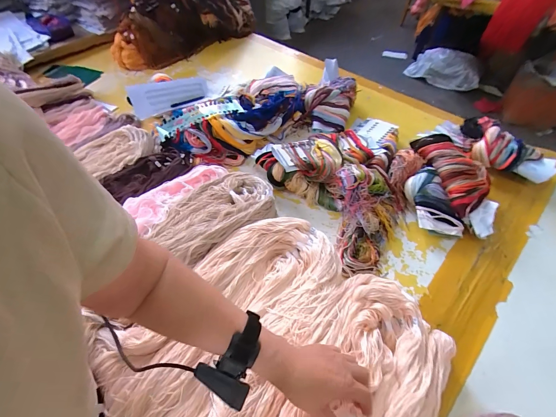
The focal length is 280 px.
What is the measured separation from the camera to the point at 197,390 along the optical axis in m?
0.439

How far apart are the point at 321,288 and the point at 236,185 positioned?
0.304 meters

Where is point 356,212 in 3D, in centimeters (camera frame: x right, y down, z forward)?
(18.5, 1.0, 66.2)

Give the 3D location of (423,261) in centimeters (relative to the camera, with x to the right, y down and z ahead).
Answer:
(32.5, 11.9, 63.3)

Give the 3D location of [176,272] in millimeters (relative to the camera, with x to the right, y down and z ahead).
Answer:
(-118, 75, 327)

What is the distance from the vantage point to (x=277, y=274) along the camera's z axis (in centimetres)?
54.1

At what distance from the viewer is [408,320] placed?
0.496 m

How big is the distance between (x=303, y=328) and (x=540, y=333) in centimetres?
47.8

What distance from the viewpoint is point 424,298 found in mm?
579

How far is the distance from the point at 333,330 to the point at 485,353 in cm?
30.4

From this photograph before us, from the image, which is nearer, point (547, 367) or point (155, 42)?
point (547, 367)

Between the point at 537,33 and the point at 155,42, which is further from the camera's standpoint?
the point at 537,33

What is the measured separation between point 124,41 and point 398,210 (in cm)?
117.7

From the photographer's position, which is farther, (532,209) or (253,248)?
(532,209)

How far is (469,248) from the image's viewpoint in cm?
64.4

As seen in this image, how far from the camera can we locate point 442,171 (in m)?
0.682

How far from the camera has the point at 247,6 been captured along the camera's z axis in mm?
1264

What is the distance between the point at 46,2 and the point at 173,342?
5.341 feet

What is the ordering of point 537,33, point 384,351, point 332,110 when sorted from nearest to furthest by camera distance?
point 384,351
point 332,110
point 537,33

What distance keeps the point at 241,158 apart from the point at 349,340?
0.546 meters

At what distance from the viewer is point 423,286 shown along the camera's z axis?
594mm

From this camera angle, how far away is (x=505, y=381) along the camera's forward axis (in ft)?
1.642

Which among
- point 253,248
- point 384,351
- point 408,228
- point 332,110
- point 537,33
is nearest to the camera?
point 384,351
